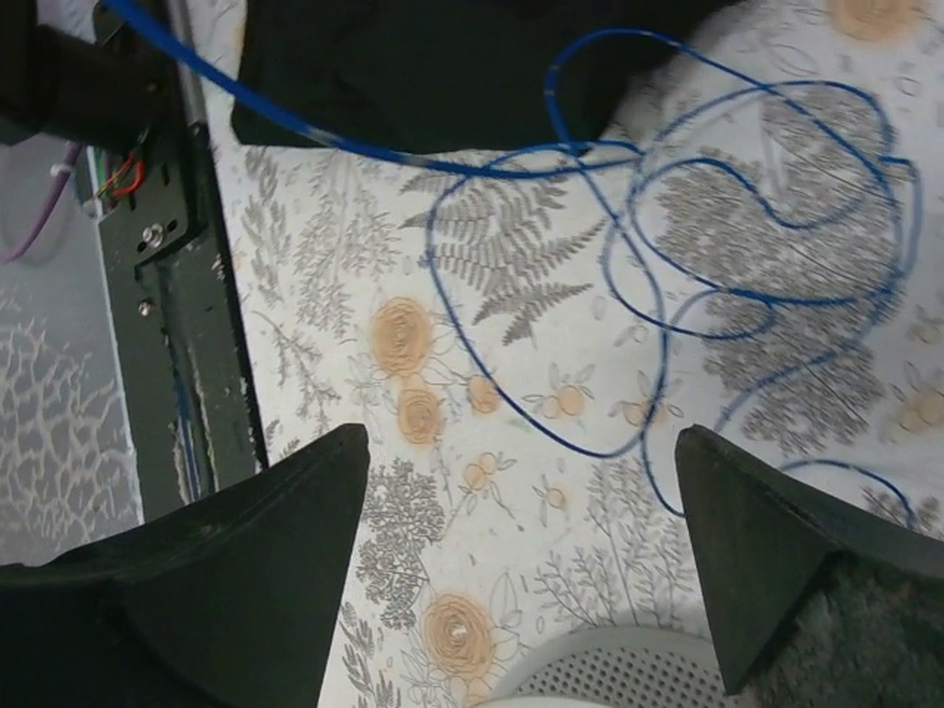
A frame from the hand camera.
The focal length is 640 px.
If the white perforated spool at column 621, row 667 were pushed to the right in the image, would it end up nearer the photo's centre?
no
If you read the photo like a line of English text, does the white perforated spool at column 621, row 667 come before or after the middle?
after
